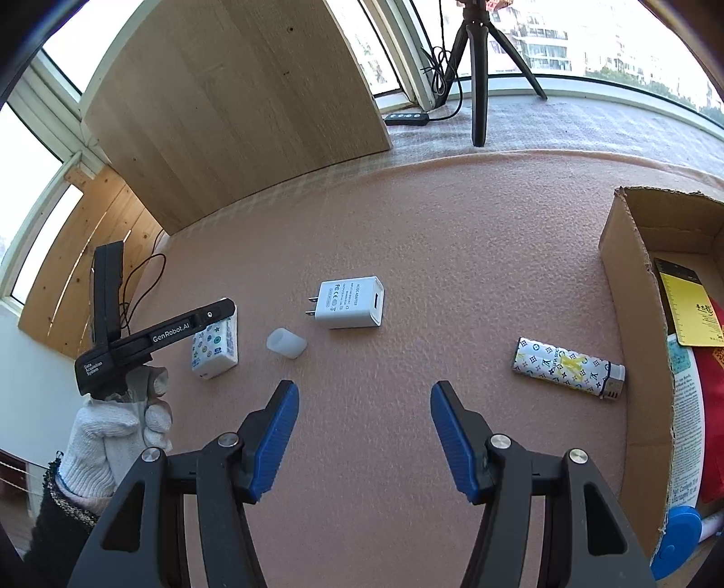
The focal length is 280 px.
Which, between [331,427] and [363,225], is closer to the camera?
[331,427]

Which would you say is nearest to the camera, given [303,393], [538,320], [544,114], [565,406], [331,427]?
[565,406]

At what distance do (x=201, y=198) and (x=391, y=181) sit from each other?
0.38 metres

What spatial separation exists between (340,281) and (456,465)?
16.6 centimetres

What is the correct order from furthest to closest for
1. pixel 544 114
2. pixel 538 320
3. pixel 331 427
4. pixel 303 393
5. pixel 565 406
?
pixel 544 114
pixel 303 393
pixel 331 427
pixel 538 320
pixel 565 406

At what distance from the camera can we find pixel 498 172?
0.23 metres

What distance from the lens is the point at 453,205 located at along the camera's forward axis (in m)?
0.23

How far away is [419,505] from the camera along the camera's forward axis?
146mm

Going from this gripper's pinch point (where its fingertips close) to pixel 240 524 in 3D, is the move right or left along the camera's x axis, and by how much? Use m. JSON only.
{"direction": "left", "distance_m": 0.027}

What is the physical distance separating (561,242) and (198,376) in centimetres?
38.8

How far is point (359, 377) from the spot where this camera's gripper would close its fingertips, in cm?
7.4

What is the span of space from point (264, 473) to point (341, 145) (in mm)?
371

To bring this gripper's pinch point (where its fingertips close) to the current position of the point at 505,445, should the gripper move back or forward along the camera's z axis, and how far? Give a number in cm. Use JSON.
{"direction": "back", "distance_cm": 5.8}

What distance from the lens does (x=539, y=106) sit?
0.842ft

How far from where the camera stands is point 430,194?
252 millimetres

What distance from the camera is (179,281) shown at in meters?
0.40

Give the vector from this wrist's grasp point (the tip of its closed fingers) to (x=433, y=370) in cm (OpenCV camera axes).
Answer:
(4.6, 0.1, 5.3)

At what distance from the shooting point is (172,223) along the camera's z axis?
501 millimetres

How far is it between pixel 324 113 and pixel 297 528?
0.44 metres

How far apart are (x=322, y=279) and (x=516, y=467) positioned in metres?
0.23

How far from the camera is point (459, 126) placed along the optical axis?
290 millimetres

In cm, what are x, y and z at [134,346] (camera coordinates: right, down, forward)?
(-17.4, 2.4, 15.9)

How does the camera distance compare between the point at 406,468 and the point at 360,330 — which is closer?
the point at 406,468

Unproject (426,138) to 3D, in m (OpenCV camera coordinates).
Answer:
(0.080, -0.226, 0.301)

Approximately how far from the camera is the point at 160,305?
0.40 meters

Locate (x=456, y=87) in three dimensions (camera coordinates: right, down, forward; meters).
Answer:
(0.146, -0.357, 0.314)
